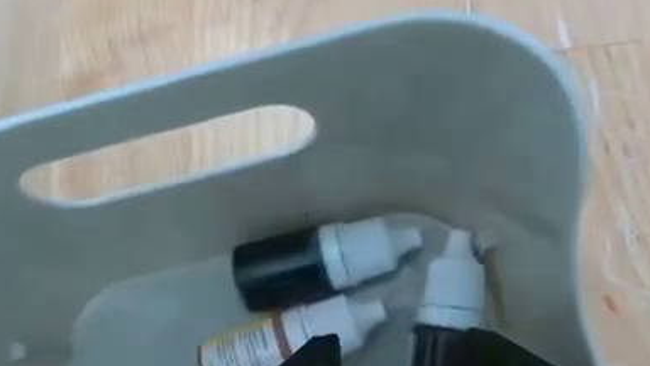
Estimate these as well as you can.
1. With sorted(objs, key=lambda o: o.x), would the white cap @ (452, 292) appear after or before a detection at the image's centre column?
after
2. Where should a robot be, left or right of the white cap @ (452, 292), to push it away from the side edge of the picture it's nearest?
right
